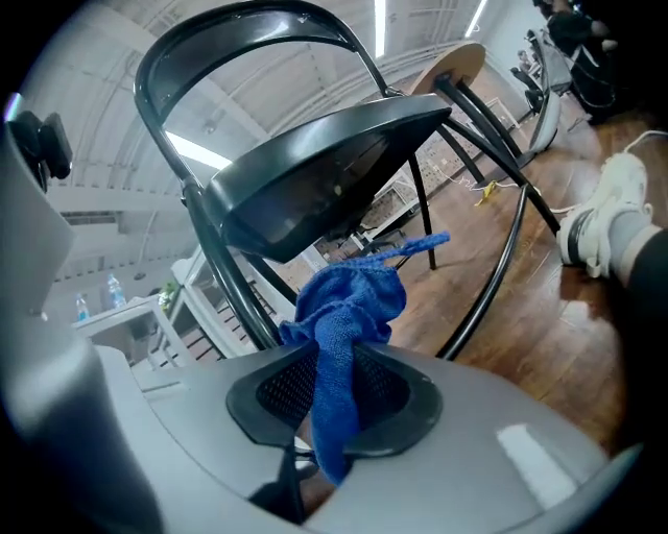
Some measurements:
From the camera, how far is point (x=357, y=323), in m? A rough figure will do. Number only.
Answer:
0.10
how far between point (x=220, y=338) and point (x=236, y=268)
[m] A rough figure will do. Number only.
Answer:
0.95
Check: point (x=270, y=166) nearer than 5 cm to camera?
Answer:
Nope
